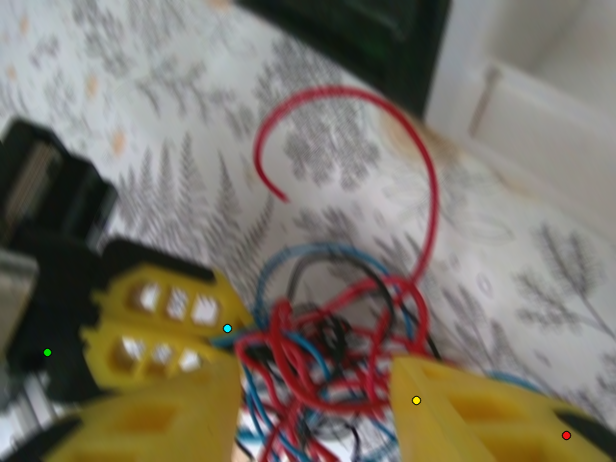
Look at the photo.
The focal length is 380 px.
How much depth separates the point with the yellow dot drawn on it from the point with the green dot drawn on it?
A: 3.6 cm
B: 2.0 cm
A
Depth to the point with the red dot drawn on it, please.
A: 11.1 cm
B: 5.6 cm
B
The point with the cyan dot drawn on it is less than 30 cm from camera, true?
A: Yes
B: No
A
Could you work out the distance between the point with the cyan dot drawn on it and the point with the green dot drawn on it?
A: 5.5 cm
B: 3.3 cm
A
